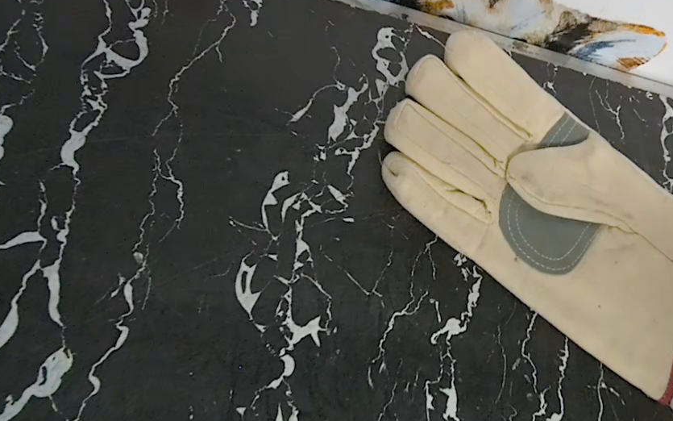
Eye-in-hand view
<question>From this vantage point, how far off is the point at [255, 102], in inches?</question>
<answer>14.0 inches</answer>
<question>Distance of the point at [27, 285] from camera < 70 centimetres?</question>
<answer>yes</answer>
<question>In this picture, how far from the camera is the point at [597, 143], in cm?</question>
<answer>34.5 centimetres</answer>
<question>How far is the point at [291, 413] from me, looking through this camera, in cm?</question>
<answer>29.8 centimetres</answer>
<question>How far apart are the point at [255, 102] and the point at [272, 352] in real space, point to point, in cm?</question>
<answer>14.0 centimetres</answer>
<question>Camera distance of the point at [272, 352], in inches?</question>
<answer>12.1 inches</answer>
